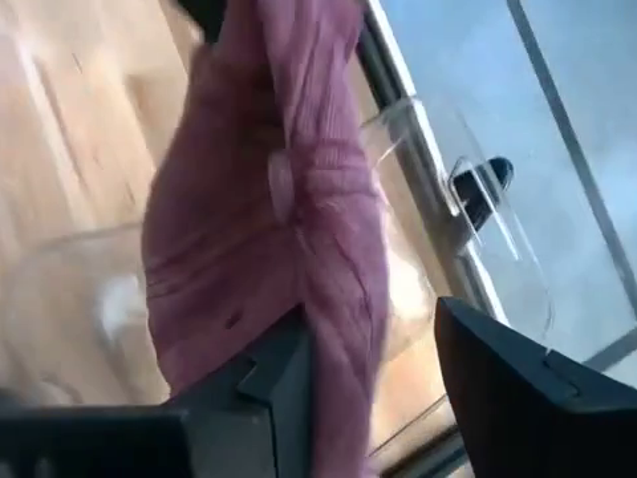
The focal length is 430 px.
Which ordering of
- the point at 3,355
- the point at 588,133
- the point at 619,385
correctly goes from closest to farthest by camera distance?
the point at 619,385 < the point at 3,355 < the point at 588,133

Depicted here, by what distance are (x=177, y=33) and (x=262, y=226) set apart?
275mm

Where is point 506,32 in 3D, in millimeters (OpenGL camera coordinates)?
(733, 804, -1631)

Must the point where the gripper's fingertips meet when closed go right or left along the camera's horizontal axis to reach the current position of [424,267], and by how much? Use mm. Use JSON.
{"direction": "right", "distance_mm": 71}

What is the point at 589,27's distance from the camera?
1802mm

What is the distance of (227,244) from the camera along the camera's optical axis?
0.123m

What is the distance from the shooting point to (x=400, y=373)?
13.02 inches

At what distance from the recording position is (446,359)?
96 millimetres

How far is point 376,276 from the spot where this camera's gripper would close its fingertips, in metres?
0.020

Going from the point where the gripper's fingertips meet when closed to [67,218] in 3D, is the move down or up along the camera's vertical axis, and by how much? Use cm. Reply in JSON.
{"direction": "up", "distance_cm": 3.2}

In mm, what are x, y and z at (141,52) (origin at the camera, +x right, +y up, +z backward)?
(-128, 135, -319)

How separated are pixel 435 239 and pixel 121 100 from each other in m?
0.258

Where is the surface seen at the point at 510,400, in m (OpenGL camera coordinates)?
(0.031, -0.026, -0.068)

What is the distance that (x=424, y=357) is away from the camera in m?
0.340

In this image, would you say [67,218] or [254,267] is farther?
[67,218]

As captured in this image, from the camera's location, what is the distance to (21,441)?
36mm

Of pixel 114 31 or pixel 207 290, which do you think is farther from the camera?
pixel 114 31

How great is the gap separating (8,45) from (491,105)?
1549mm

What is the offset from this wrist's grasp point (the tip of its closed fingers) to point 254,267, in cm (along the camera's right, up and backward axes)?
(-3.4, 1.1, -1.1)

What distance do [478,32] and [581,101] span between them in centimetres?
54.1

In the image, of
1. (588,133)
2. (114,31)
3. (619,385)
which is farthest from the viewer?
(588,133)

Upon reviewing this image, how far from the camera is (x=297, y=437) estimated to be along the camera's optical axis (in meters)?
0.075

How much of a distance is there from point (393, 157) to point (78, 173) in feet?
0.773

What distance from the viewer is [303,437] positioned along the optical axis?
81 mm

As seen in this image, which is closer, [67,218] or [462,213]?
[67,218]

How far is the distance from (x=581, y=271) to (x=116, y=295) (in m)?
1.696

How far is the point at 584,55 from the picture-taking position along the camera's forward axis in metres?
1.757
